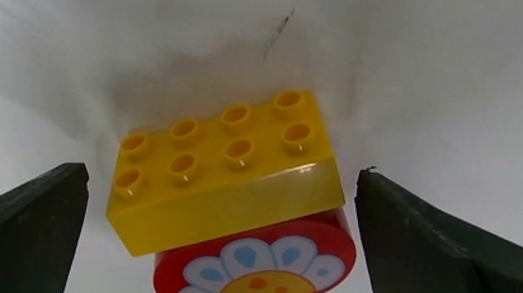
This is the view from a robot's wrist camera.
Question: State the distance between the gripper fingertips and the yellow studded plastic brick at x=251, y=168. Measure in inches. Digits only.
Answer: 0.8

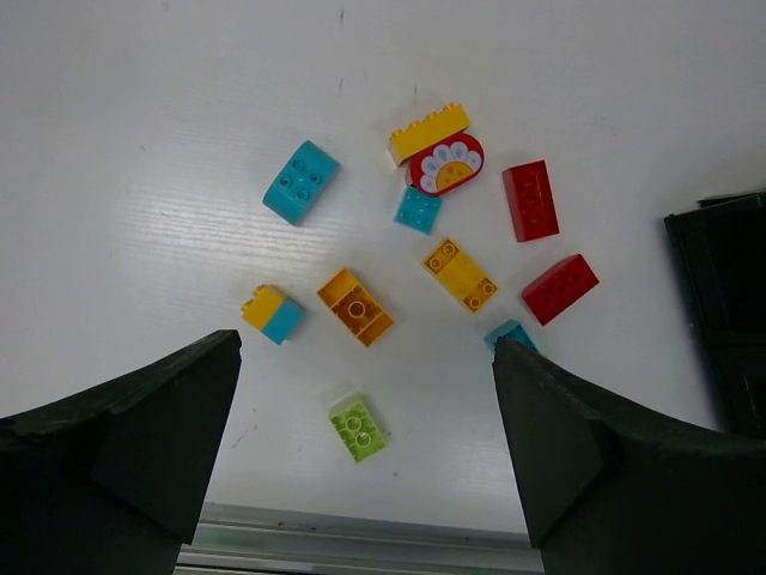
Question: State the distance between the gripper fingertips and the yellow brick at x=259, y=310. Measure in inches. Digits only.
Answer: 9.6

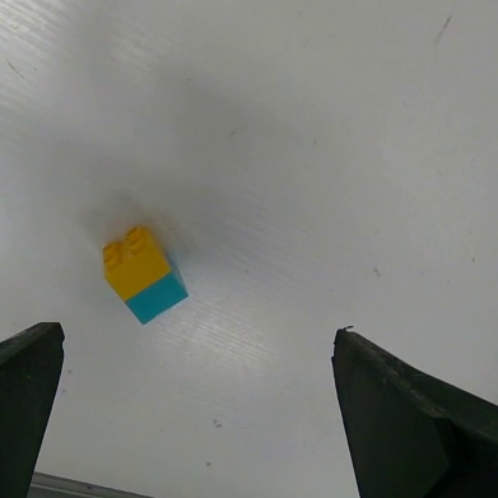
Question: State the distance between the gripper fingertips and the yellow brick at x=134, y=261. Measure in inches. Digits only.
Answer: 5.1

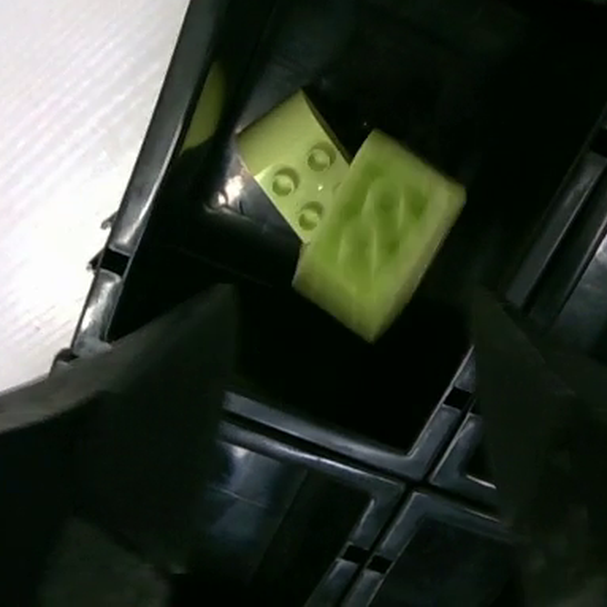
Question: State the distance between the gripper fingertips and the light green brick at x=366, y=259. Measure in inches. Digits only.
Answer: 2.3

